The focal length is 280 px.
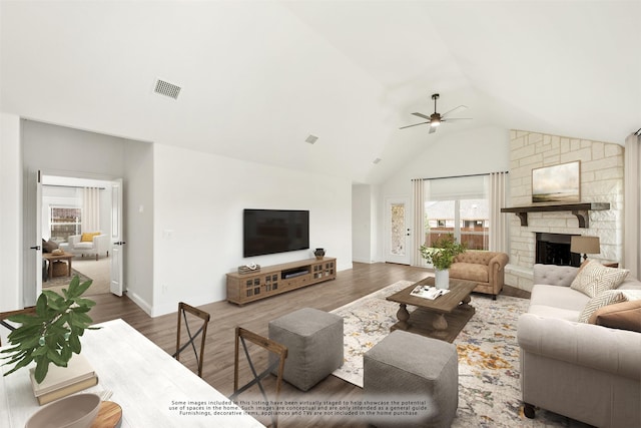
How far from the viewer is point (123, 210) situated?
477 centimetres

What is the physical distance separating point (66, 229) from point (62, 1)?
10032mm

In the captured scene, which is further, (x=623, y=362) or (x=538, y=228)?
(x=538, y=228)

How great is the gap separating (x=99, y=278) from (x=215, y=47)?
5.83m

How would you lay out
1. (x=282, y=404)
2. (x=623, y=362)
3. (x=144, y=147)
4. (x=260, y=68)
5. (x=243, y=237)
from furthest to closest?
(x=243, y=237) > (x=144, y=147) > (x=260, y=68) > (x=282, y=404) > (x=623, y=362)

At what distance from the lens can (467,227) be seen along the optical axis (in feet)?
23.3

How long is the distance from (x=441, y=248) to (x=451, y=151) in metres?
4.34

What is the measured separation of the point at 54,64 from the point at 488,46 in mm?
4203

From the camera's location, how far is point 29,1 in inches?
84.3

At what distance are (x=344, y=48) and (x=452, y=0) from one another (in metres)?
1.45

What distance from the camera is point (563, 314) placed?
2.51 metres

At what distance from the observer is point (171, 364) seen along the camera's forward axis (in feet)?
4.21

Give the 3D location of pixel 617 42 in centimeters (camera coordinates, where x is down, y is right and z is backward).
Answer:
(-122, 211, -199)

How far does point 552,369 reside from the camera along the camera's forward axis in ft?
5.96

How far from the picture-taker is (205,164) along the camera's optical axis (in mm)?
4445

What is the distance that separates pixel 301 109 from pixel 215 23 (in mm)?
1759

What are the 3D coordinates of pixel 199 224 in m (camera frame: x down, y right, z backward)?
(0.16, -1.89, -4.38)

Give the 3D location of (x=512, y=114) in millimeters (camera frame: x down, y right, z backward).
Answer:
(-1819, 3518, -5117)

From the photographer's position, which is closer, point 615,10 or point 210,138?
point 615,10

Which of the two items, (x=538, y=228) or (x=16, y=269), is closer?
(x=16, y=269)

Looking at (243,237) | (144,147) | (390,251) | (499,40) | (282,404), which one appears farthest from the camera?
(390,251)

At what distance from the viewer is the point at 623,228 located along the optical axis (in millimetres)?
4121

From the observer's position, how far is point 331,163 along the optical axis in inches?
245
